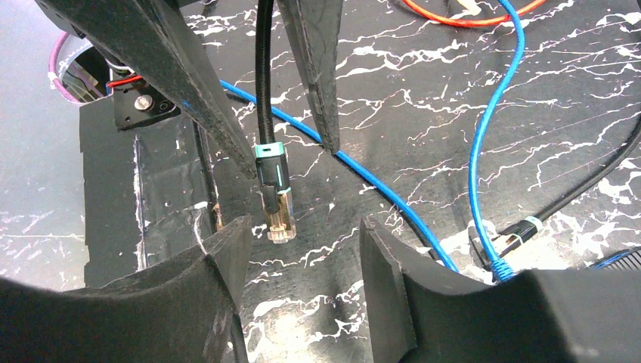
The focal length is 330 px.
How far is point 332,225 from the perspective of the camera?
278 mm

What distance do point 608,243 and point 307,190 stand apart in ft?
0.786

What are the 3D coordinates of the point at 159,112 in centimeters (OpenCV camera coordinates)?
(-17.1, -7.7, 34.5)

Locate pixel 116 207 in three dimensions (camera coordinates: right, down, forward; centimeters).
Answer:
(-19.5, 2.2, 30.9)

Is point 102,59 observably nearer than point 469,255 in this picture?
No

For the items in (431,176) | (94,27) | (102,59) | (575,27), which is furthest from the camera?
(102,59)

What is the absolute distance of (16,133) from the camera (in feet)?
1.195

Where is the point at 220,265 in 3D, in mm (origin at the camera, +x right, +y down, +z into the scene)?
(-29, 23, 94)

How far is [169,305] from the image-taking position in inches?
2.49

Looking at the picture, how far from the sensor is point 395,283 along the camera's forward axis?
0.074 m

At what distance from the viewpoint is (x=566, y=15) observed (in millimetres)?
338

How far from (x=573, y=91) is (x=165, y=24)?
1.158 feet

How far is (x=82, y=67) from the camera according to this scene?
404 mm

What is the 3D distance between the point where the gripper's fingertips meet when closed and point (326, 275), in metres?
0.127

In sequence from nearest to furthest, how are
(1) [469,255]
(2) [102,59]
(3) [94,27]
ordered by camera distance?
(3) [94,27] → (1) [469,255] → (2) [102,59]

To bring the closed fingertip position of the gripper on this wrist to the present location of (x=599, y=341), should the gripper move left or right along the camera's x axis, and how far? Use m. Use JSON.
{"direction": "right", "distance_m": 0.033}

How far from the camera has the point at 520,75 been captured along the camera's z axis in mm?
316

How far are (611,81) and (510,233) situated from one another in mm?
187

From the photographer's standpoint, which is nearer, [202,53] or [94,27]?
[94,27]

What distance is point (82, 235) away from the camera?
0.302m

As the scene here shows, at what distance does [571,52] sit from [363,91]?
0.681ft

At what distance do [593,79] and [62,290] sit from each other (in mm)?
520

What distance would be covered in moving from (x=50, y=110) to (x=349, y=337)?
40.7 cm

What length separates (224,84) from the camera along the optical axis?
347 mm

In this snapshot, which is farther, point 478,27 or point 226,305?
point 478,27

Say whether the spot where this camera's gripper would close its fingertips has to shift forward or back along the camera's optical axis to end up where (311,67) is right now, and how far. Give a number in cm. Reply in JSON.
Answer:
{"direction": "back", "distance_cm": 3.9}

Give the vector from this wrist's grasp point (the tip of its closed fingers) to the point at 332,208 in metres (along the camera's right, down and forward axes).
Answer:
(0.018, 0.003, 0.135)
